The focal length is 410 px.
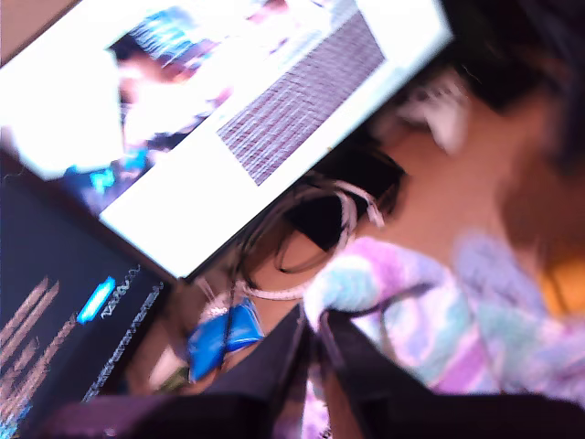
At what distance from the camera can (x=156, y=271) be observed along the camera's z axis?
0.535 metres

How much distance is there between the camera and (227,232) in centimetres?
56.9

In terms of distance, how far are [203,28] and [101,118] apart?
0.492ft

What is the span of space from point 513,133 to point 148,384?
23.95 inches

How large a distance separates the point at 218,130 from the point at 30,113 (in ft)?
0.641

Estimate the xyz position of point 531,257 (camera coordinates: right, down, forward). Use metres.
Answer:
(0.261, 0.037, 0.467)

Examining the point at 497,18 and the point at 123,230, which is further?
the point at 497,18

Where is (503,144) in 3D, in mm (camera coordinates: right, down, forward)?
(287, -113, 583)

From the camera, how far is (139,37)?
1.441ft

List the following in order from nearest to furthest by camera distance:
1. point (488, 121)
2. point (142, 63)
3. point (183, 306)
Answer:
point (142, 63) < point (488, 121) < point (183, 306)

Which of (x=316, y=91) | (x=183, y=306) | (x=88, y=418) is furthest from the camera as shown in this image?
(x=183, y=306)

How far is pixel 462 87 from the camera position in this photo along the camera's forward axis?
25.97 inches

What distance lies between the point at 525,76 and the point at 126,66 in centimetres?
54.7

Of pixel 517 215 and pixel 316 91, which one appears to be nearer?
pixel 517 215

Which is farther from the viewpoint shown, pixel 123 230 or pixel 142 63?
pixel 123 230

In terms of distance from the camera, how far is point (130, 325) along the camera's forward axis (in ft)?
1.668

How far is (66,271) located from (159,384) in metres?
0.206

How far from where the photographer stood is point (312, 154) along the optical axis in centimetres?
58.8

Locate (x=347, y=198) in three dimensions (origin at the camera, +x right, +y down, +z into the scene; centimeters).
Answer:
(7.8, -4.2, 65.5)

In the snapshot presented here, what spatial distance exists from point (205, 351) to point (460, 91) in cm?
55.2

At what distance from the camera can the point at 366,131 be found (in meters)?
0.726

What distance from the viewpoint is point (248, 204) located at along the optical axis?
0.569m

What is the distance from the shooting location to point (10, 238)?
411mm
